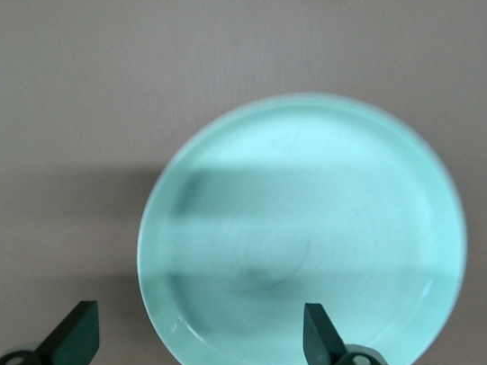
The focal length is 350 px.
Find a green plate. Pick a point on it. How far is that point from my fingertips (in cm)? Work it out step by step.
Where the fingertips would meet: at (202, 310), depth ≈ 16.4 cm
Green plate: at (306, 198), depth ≈ 20.7 cm
Ahead = object depth − fingertip depth = 20.7 − 16.4 = 4.3 cm
Right of the fingertips ≈ 5.9 cm
Down from the fingertips ≈ -5.1 cm
Distance = √(ahead² + right² + down²) = √(4.3² + 5.9² + (-5.1)²) = 8.9 cm
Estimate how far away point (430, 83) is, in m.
0.199
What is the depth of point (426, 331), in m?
0.208
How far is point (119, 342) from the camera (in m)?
0.221
